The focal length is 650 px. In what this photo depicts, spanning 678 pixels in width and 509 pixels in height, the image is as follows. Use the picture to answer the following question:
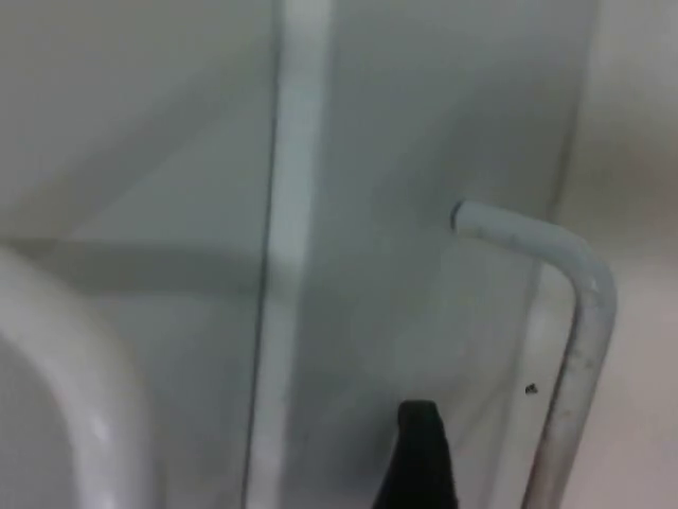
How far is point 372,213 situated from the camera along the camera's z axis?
3.97 inches

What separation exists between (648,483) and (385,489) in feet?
0.302

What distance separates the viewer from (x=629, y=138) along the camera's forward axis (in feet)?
0.466

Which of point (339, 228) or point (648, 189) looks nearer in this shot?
point (339, 228)

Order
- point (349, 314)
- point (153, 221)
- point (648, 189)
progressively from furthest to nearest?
point (648, 189) > point (349, 314) > point (153, 221)

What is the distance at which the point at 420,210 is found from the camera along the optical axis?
11.0 centimetres

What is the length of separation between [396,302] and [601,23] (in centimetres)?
7.9

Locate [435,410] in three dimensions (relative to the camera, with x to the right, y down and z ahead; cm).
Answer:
(1.6, 2.5, 11.1)

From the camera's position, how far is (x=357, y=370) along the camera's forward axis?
108mm

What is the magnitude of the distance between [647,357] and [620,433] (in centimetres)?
2.0

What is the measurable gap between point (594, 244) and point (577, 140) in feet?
0.079

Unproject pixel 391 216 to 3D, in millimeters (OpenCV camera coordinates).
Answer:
(8, -8, 105)

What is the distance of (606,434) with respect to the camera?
0.155m

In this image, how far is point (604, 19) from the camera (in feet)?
0.458

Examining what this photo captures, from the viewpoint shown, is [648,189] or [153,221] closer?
[153,221]

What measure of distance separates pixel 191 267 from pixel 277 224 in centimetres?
1.4

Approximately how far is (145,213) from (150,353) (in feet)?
0.062

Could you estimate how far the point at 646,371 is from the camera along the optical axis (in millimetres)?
147

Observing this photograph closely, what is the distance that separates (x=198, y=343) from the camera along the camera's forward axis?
92mm

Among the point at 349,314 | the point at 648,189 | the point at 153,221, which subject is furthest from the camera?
the point at 648,189

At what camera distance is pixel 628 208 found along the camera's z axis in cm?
14.5

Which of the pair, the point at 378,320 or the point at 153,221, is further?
the point at 378,320

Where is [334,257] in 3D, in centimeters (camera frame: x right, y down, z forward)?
(-0.1, -0.1, 9.7)
